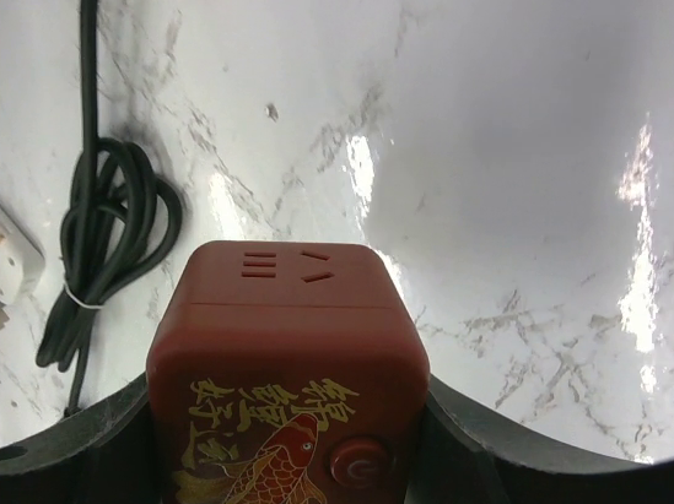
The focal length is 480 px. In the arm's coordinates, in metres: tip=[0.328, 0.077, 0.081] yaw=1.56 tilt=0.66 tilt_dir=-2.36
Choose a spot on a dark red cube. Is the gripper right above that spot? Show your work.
Dark red cube: pixel (282, 393)
Spot straight below the gripper: (368, 284)
Error right in the image ~ 0.025 m (measured parallel to the ground, though from here the point appears left of the landing spot)
Error up in the image ~ 0.025 m (measured parallel to the ground, though from here the point appears below the landing spot)
Image right, in the arm's axes = (cos(yaw), sin(yaw)) = (cos(1.56), sin(1.56)) = (0.011, 1.000)
Image up, in the arm's axes = (-sin(yaw), cos(yaw)) = (-1.000, 0.011)
Move = error right * image right + error up * image up = 0.025 * (0.011, 1.000) + 0.025 * (-1.000, 0.011) = (-0.025, 0.025) m
New position = tip + move = (0.328, 0.077) + (-0.025, 0.025) = (0.303, 0.102) m
Length of the move = sqrt((-0.025)**2 + 0.025**2) = 0.035 m
Lined up (within 0.02 m)? 0.035 >= 0.02, so no
